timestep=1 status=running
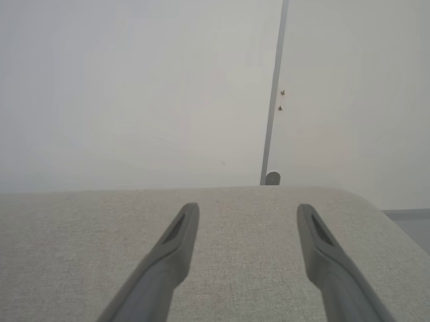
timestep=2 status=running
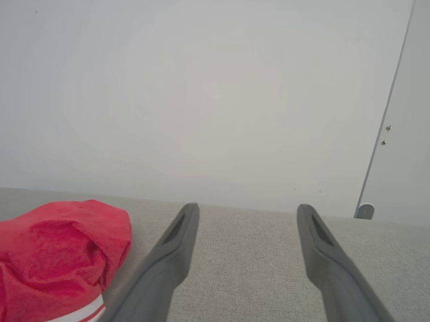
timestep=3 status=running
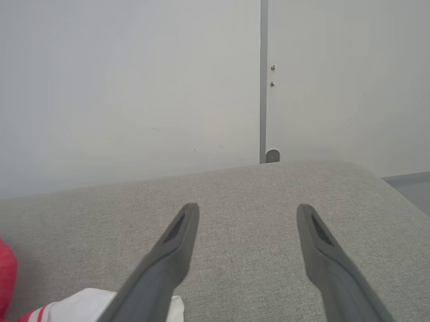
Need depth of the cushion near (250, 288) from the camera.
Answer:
about 22.7 centimetres
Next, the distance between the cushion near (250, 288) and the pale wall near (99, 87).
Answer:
about 47.2 centimetres
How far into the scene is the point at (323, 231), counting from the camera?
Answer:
about 8.6 centimetres
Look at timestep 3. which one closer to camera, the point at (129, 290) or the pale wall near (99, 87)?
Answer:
the point at (129, 290)
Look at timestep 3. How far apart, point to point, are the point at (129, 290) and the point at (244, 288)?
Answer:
about 18.9 centimetres
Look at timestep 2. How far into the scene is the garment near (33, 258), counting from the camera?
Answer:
about 22.3 centimetres
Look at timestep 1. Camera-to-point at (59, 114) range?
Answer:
about 52.9 centimetres
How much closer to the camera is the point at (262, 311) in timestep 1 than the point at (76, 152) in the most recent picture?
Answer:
36.9 centimetres
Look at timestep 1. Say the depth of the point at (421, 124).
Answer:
about 61.2 centimetres
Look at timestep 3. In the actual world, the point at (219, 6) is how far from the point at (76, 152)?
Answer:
about 43.0 centimetres
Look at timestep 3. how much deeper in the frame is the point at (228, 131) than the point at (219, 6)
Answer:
about 13.2 centimetres
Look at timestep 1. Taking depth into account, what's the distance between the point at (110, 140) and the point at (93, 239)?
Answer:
about 30.9 centimetres
